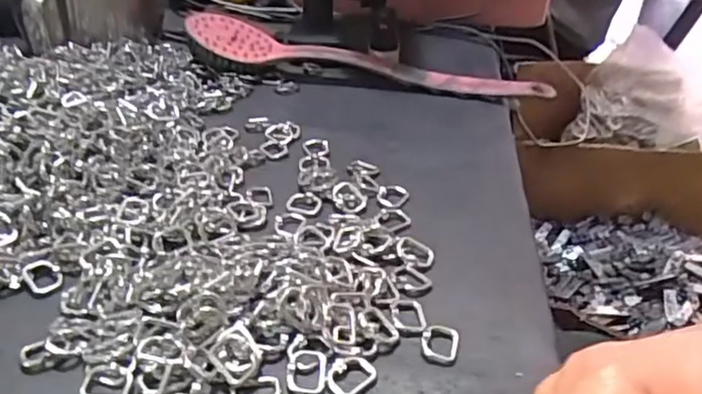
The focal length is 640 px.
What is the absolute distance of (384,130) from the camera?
490 millimetres

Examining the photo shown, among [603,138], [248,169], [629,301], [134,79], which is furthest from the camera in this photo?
[603,138]

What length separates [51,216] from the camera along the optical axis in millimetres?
357

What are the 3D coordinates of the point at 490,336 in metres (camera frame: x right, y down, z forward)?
(0.067, 0.067, 0.308)

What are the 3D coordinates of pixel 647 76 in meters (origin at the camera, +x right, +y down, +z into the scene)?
(0.443, -0.180, 0.961)

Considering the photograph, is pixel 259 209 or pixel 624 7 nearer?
pixel 259 209

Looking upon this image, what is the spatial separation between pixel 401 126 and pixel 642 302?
0.870ft

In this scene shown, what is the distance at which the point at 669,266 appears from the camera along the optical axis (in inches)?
22.61

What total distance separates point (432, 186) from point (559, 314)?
15.2cm

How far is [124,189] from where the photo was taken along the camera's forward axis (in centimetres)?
39.7

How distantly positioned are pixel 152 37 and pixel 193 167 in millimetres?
226

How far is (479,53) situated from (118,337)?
51.7cm

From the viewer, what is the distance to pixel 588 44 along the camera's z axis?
59.96 inches

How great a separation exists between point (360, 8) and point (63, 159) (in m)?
0.330

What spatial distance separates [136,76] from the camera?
1.657 feet

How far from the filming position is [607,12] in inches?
57.64

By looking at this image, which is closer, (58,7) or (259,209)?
(259,209)

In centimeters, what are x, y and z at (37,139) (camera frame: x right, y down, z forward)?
(-19.4, -3.6, 39.4)

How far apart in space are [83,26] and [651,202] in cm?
60.6

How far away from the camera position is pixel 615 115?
95.1 cm

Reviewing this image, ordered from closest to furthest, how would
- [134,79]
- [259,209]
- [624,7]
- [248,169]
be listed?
1. [259,209]
2. [248,169]
3. [134,79]
4. [624,7]

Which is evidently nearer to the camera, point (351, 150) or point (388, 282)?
point (388, 282)

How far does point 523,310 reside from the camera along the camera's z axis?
326 mm
